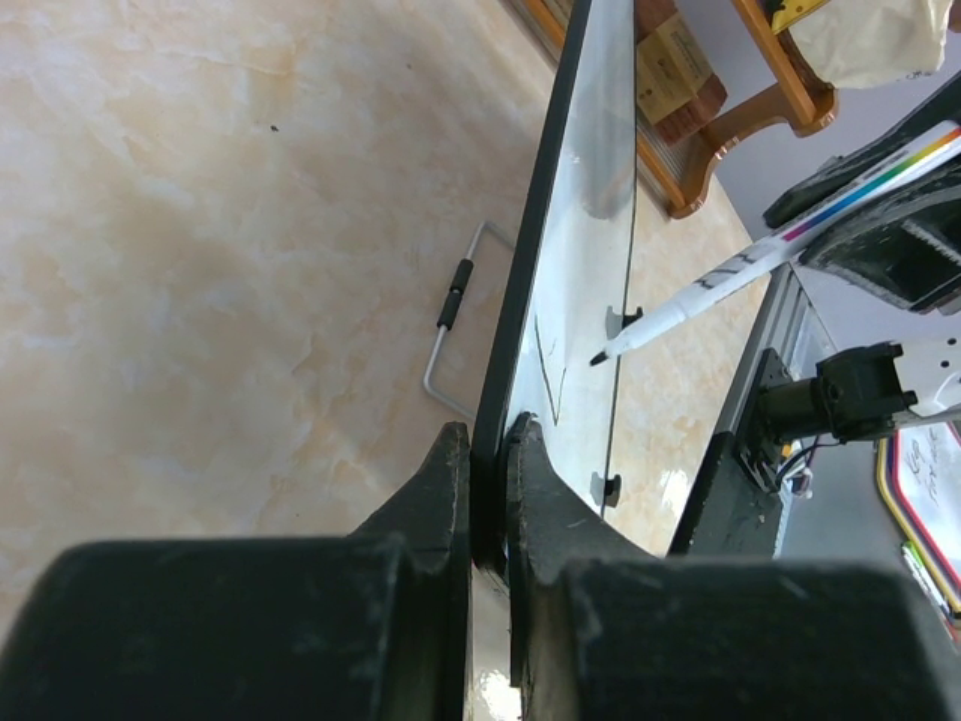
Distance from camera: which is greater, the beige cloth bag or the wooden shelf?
Out of the beige cloth bag and the wooden shelf, the one further from the camera is the wooden shelf.
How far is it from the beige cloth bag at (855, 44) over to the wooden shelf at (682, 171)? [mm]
A string stretched from the beige cloth bag at (855, 44) to the wooden shelf at (682, 171) would measure 192 mm.
